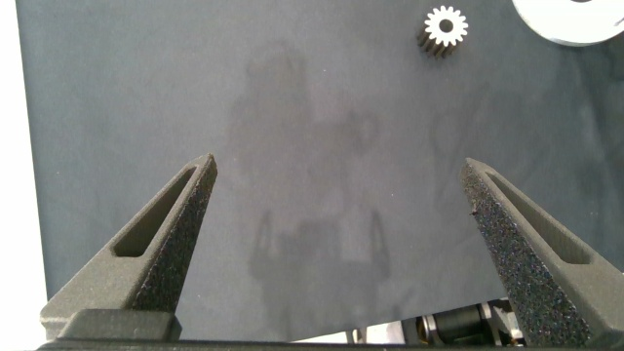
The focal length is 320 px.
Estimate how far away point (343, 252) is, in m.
0.31
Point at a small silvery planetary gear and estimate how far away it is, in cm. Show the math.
Position in the image: (443, 32)
Opposite edges: (425, 21), (461, 41)
Apparent span = √((461 - 425)² + (41 - 21)²) = 41 px
True span ≈ 4.1 cm
Distance = focal length × true span / apparent span = 320 × 4.1 / 41 = 32.0 cm
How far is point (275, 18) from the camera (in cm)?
33.9
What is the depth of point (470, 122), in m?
0.33
